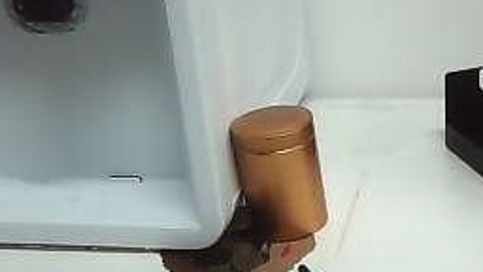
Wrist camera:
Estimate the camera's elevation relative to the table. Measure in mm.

253

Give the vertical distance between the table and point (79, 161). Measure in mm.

36

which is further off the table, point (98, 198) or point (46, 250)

point (98, 198)

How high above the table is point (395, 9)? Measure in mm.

70

